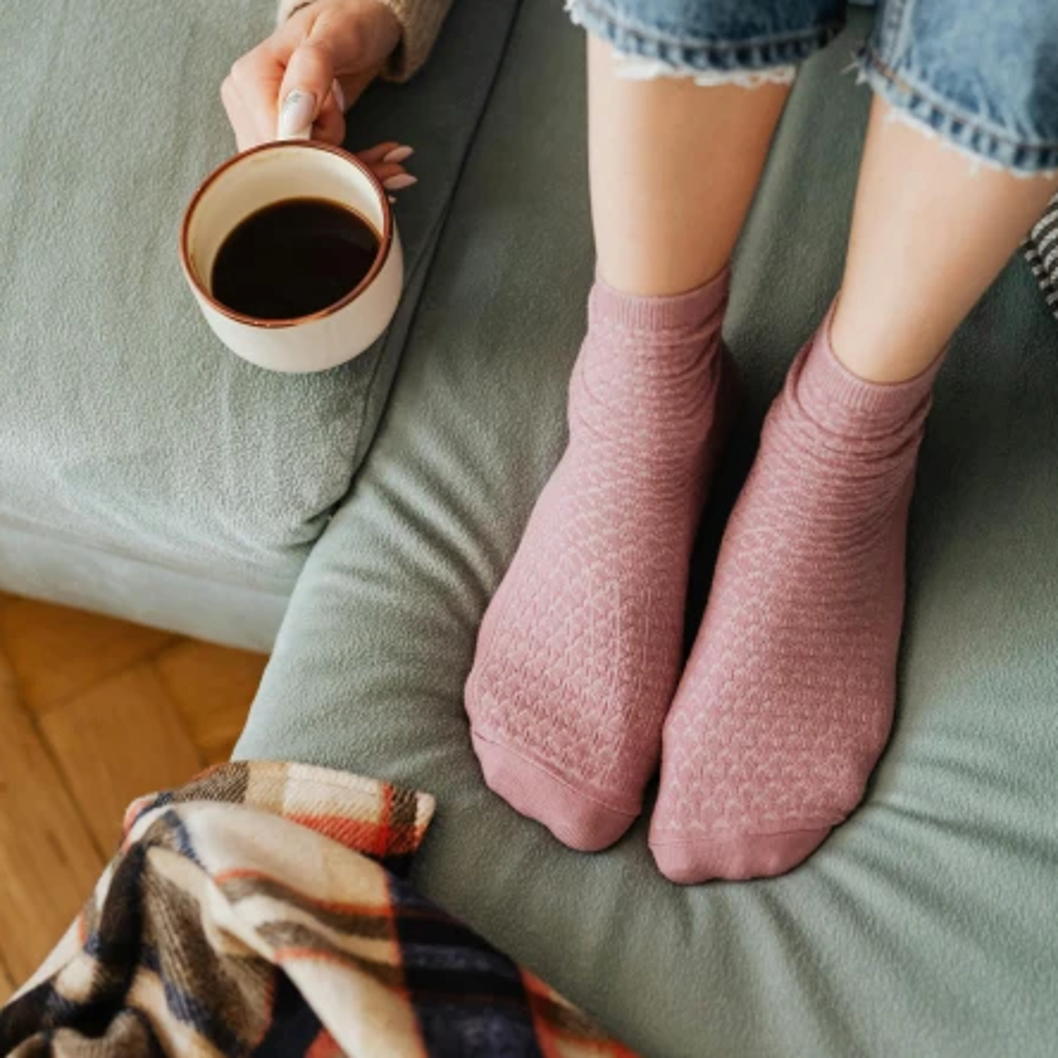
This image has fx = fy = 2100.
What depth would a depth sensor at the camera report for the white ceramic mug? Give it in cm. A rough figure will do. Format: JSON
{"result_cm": 86}
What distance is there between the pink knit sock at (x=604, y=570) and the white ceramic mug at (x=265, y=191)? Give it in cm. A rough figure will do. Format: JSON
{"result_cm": 21}
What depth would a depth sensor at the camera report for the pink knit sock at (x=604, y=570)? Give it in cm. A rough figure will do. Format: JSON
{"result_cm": 84}
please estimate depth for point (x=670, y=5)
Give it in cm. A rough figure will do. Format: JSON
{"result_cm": 68}
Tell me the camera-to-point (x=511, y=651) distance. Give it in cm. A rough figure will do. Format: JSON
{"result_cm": 84}
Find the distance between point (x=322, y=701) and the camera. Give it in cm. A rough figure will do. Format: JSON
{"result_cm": 84}
